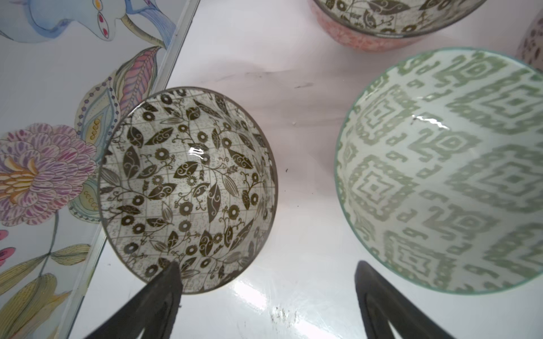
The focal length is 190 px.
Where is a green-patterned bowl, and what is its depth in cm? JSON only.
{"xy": [440, 176], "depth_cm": 13.7}
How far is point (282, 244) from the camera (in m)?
0.16
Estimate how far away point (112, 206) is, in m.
0.13
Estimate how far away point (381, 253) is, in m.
0.10
